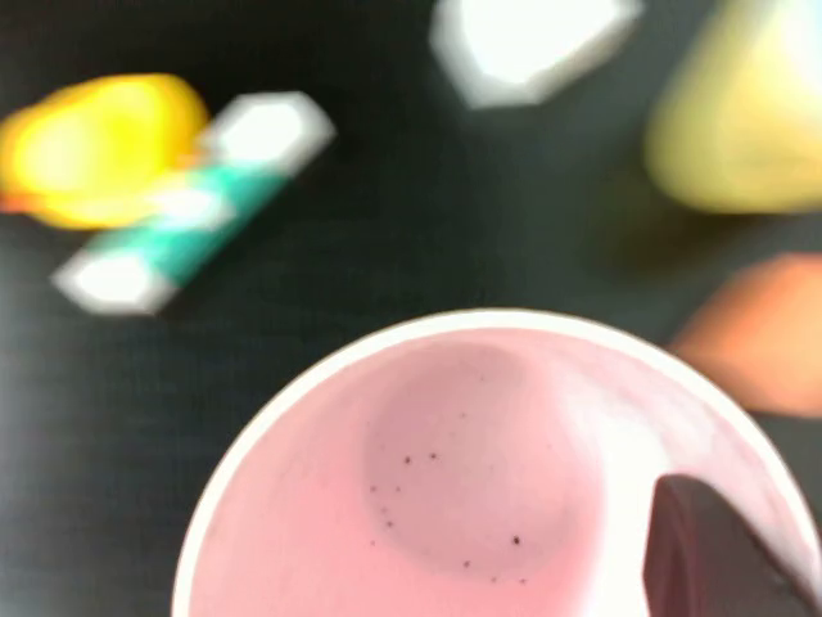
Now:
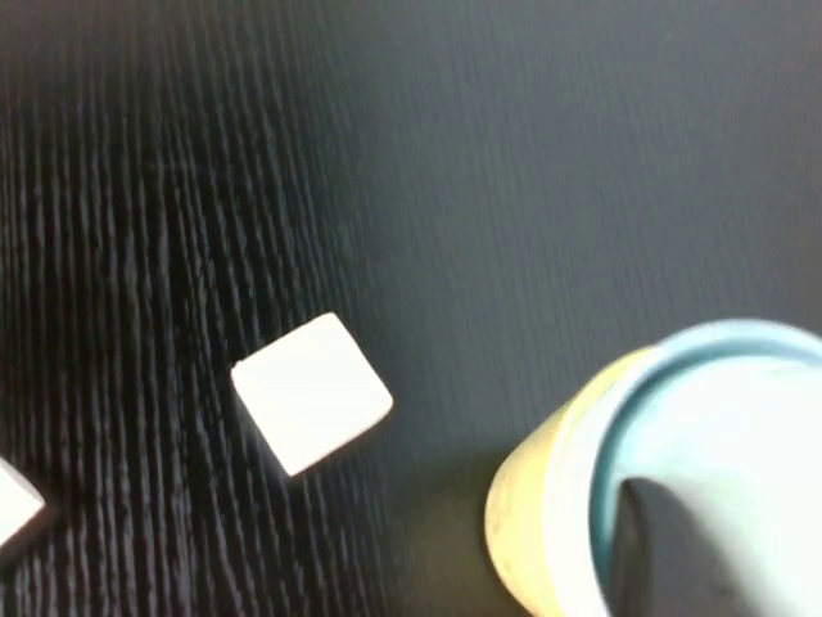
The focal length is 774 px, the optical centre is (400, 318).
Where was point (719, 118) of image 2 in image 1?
out of view
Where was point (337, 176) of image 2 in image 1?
out of view
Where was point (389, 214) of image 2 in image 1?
out of view
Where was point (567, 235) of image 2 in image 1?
out of view
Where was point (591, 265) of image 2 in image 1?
out of view
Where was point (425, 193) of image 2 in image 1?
out of view
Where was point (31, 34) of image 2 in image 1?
out of view
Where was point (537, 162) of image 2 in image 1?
out of view
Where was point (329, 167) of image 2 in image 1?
out of view
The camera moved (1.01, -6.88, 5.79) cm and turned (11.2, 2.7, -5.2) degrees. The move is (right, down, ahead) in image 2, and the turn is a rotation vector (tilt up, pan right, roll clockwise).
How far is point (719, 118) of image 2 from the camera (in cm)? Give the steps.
In image 1: out of view, so can't triangulate
Estimated depth ≈ 34.7 cm
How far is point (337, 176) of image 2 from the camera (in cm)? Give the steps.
In image 1: out of view, so can't triangulate
Estimated depth ≈ 30.0 cm
